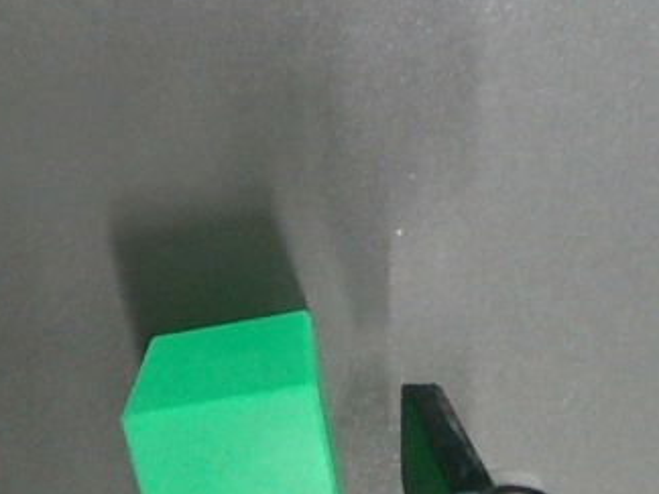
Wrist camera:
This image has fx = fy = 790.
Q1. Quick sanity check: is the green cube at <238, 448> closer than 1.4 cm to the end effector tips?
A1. no

